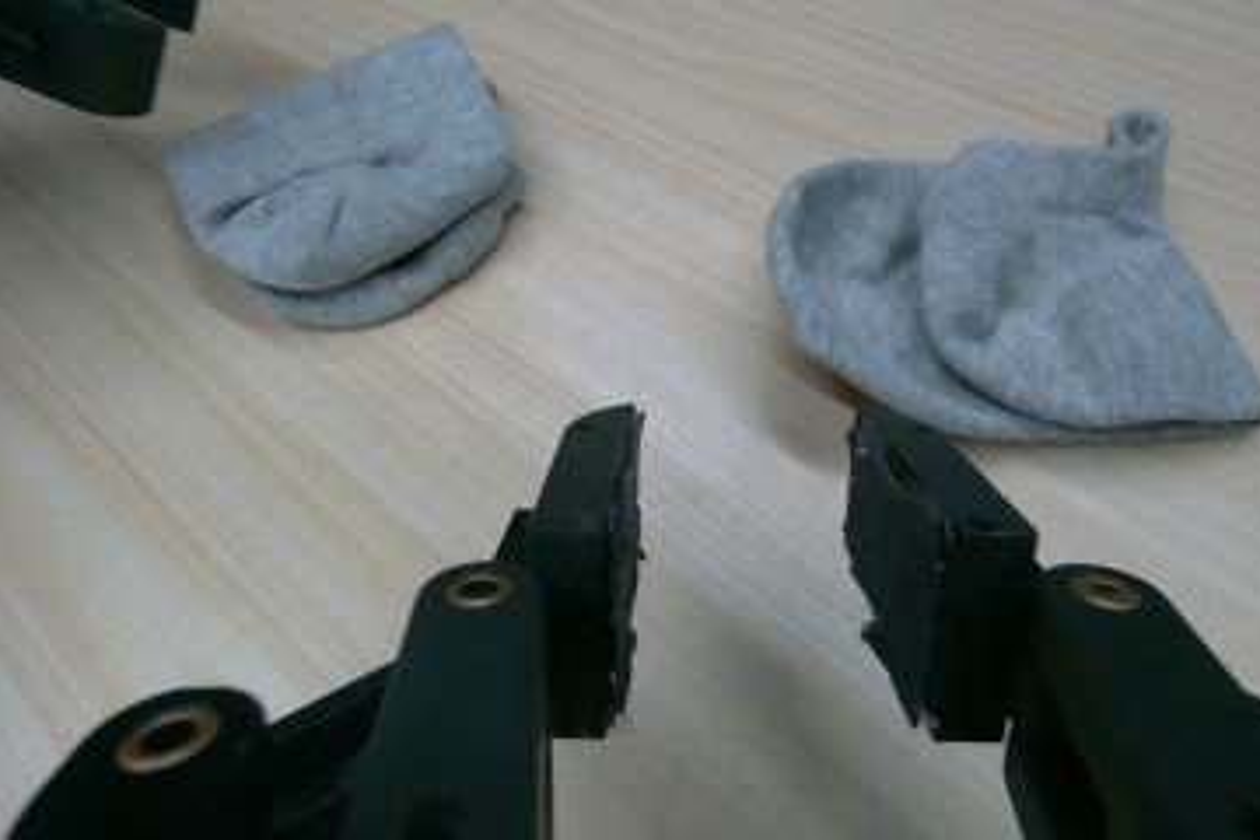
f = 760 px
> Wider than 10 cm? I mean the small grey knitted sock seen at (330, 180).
No.
